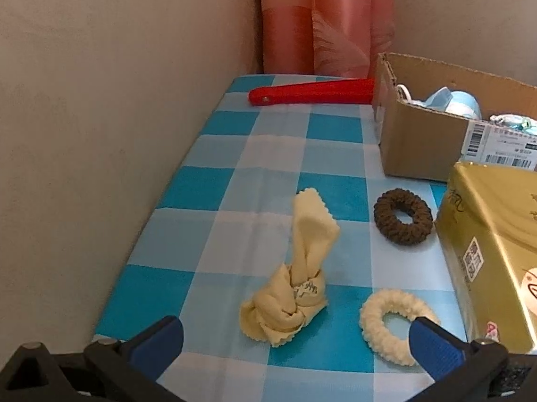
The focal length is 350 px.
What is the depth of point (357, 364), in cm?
17.3
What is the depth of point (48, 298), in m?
0.144
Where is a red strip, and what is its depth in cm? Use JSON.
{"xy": [314, 92], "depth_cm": 38.6}
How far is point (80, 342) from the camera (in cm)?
17.0
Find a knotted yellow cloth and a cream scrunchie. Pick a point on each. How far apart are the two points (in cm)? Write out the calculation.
Knotted yellow cloth: at (289, 297), depth ≈ 17.6 cm
Cream scrunchie: at (395, 325), depth ≈ 18.8 cm
Difference across the image ≈ 6.2 cm
Depth difference = 18.8 - 17.6 = 1.2 cm
Total distance = sqrt(difference across the image^2 + depth difference^2) = sqrt(6.2^2 + 1.2^2) = 6.3 cm
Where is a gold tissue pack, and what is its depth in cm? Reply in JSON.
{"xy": [532, 259], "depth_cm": 14.1}
